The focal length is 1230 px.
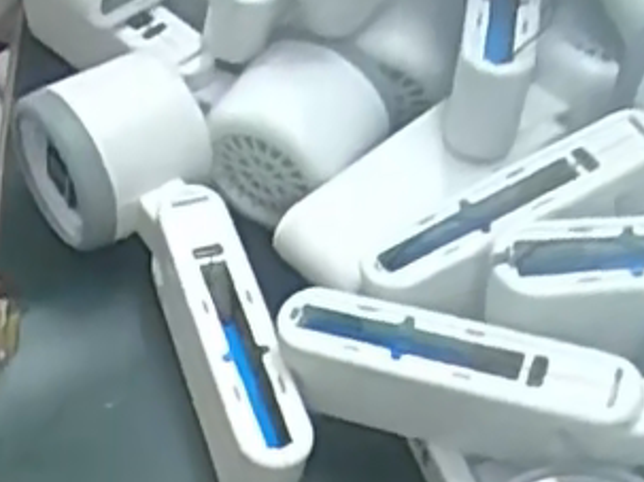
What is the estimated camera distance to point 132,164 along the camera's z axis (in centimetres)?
44.0

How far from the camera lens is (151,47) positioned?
0.442m

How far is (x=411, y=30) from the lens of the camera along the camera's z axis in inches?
18.02

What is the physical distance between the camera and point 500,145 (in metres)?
0.413

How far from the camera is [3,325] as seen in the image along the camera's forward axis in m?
0.414

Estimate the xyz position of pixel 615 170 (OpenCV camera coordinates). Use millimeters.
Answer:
(87, -21, 379)

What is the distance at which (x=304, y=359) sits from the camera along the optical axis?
0.361 m

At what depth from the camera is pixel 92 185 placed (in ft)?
1.331

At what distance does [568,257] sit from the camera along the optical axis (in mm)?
354

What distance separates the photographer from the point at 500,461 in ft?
1.233

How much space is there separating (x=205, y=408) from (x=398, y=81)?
0.461 ft

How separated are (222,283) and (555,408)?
114 mm

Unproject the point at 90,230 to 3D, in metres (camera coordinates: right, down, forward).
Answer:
(-0.081, -0.004, 0.422)

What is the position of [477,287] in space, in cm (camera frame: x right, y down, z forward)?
(4.4, 1.4, 36.5)

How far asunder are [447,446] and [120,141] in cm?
15.7

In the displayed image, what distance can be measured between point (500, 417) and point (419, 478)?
0.187 feet

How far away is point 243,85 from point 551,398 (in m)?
0.160

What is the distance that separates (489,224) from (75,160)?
13.7 centimetres
